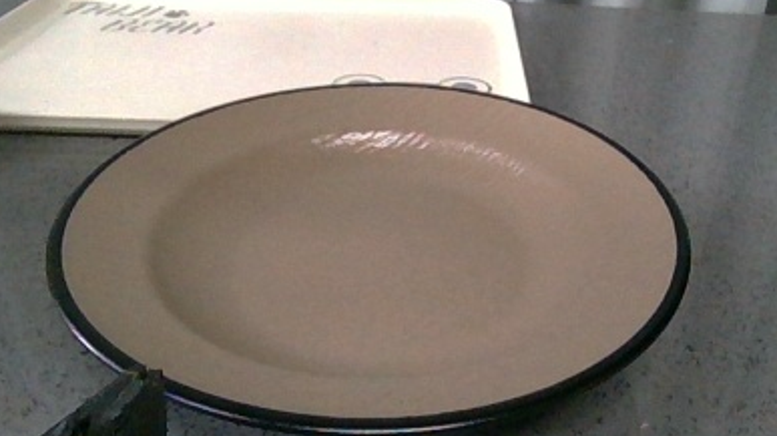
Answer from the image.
- range to the plate near 330,258: 32.4 cm
- the plate near 330,258 L-R distance from jaws: 4.0 cm to the left
